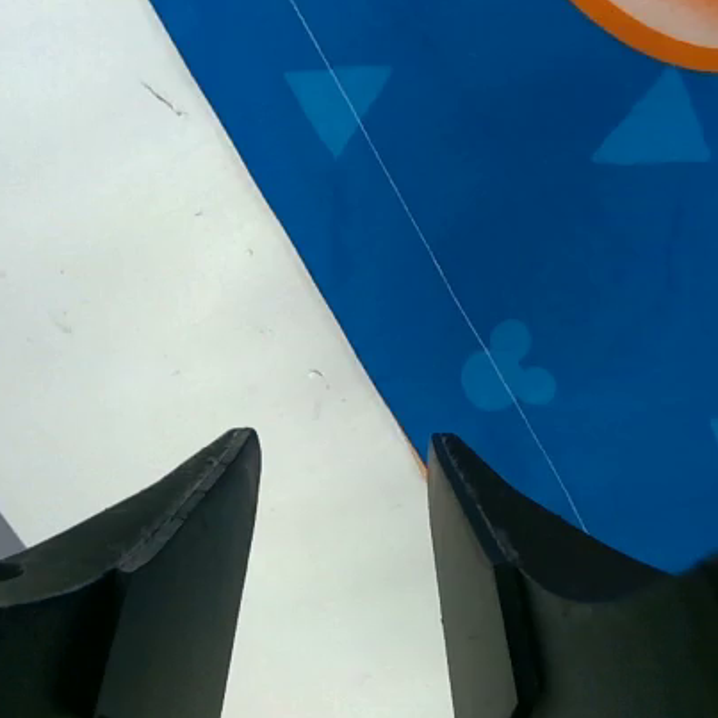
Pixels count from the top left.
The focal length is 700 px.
For the next grasp on the blue cloth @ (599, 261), shift left or shift right?
right
In gripper-forward terms, how far away is the blue cloth from the tips? Round it. Don't use digits.
nine centimetres
